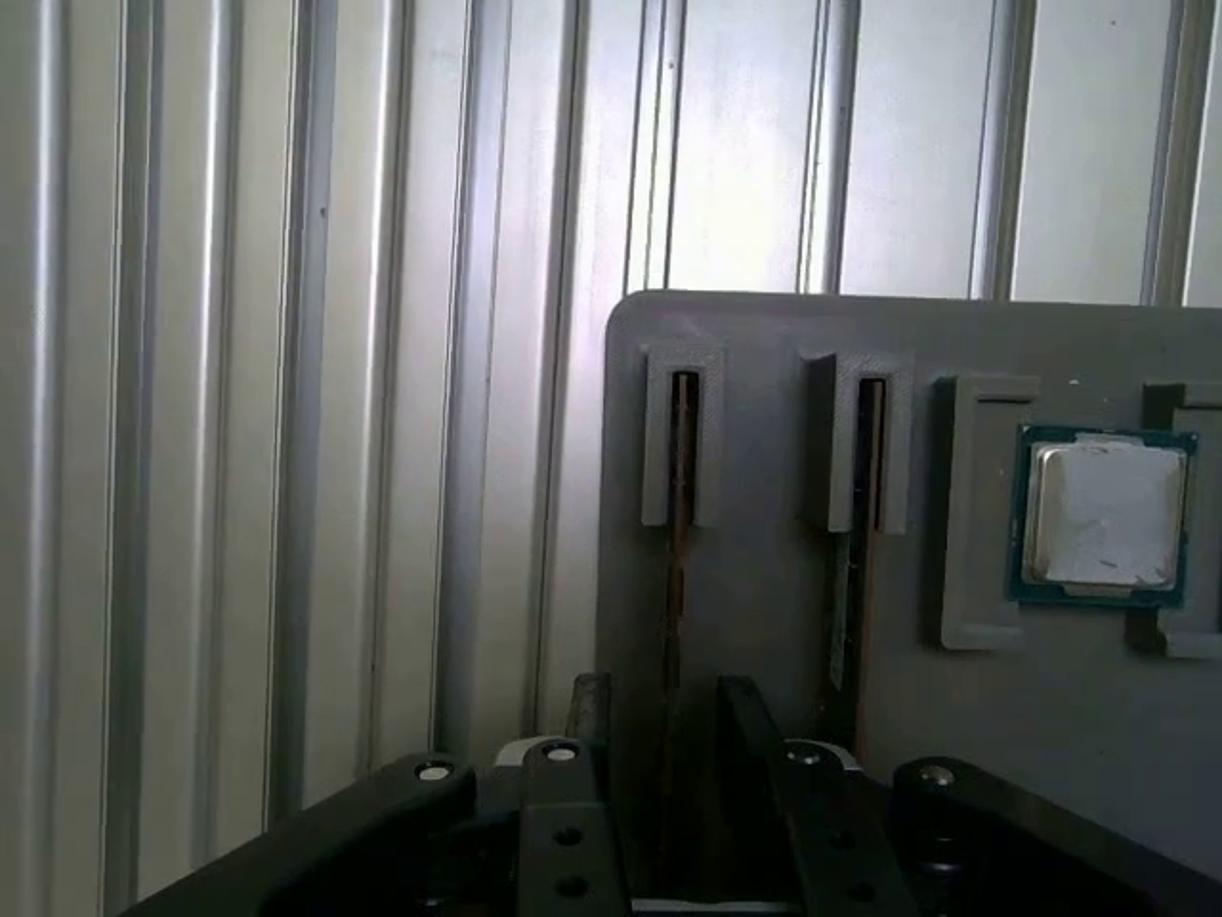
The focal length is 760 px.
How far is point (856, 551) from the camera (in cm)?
15.7
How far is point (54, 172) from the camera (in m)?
0.173
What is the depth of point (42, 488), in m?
0.176
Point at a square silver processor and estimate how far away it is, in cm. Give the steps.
Location: (1104, 495)
Edges: (1028, 508), (1180, 521)
Size in pixels = sqrt((1180 - 1028)^2 + (521 - 508)^2) = 153 px
Actual size: about 3.2 cm
Depth = focal length * actual size / size in pixels = 760 * 3.2 / 153 = 15.9 cm
